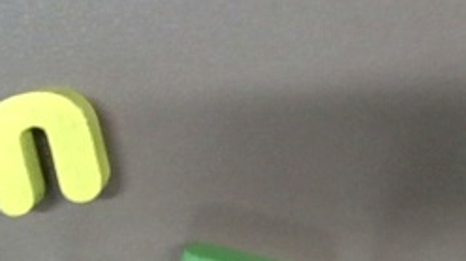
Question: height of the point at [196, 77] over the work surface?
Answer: 0 mm.

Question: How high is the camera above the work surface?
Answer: 152 mm.

